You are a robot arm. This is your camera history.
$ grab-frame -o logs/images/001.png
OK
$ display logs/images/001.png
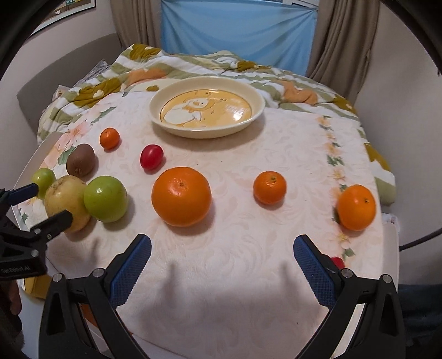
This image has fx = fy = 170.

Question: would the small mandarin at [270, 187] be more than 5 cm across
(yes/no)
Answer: No.

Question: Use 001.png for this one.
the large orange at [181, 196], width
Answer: 5.7 cm.

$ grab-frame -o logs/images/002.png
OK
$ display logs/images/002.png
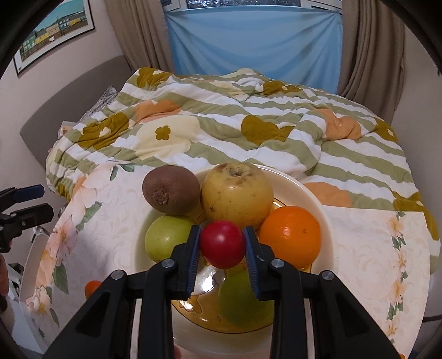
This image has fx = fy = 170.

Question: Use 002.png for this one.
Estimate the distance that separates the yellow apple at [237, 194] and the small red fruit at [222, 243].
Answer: 4.9 cm.

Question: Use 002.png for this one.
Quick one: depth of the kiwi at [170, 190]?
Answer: 13.0 cm.

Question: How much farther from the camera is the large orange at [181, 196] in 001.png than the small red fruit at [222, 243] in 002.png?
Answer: 4.3 cm.

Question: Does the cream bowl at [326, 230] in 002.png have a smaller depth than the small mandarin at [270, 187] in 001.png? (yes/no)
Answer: Yes.

